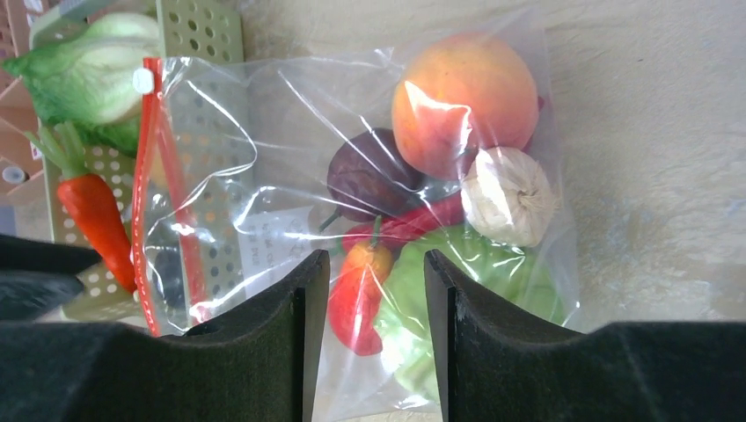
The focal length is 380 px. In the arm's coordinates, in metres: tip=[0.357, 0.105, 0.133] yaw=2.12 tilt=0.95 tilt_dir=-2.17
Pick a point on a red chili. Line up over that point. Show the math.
Red chili: pixel (405, 228)
Where the gripper would land: (443, 237)
Gap right in the image ≈ -0.026 m
Gap up in the image ≈ 0.004 m
Image right, in the arm's axes = (cos(yaw), sin(yaw)) = (cos(2.12), sin(2.12)) = (-0.522, 0.853)
Image up, in the arm's axes = (-sin(yaw), cos(yaw)) = (-0.853, -0.522)
Move = gap right · image right + gap up · image up = -0.026 · (-0.522, 0.853) + 0.004 · (-0.853, -0.522) = (0.010, -0.024) m
Target = tip + move = (0.357, 0.105) + (0.010, -0.024) = (0.367, 0.081) m
Length of the move = √(0.010² + (-0.024)²) = 0.026 m
Lined up before moving (within 0.02 m)? 0.026 ≥ 0.02, so no
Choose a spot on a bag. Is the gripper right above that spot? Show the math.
Bag: pixel (311, 153)
Where the gripper would land: (443, 237)
Gap right in the image ≈ -0.130 m
Gap up in the image ≈ 0.058 m
Image right, in the arm's axes = (cos(yaw), sin(yaw)) = (cos(2.12), sin(2.12)) = (-0.522, 0.853)
Image up, in the arm's axes = (-sin(yaw), cos(yaw)) = (-0.853, -0.522)
Move = gap right · image right + gap up · image up = -0.130 · (-0.522, 0.853) + 0.058 · (-0.853, -0.522) = (0.018, -0.141) m
Target = tip + move = (0.357, 0.105) + (0.018, -0.141) = (0.375, -0.036) m
Length of the move = √(0.018² + (-0.141)²) = 0.142 m
Lined up (within 0.02 m)? 0.142 ≥ 0.02, so no
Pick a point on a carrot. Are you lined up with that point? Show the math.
Carrot: pixel (84, 191)
Where the gripper would land: (443, 237)
Gap right in the image ≈ -0.350 m
Gap up in the image ≈ 0.030 m
Image right, in the arm's axes = (cos(yaw), sin(yaw)) = (cos(2.12), sin(2.12)) = (-0.522, 0.853)
Image up, in the arm's axes = (-sin(yaw), cos(yaw)) = (-0.853, -0.522)
Move = gap right · image right + gap up · image up = -0.350 · (-0.522, 0.853) + 0.030 · (-0.853, -0.522) = (0.157, -0.314) m
Target = tip + move = (0.357, 0.105) + (0.157, -0.314) = (0.514, -0.209) m
Length of the move = √(0.157² + (-0.314)²) = 0.351 m
Lined up (within 0.02 m)? 0.351 ≥ 0.02, so no
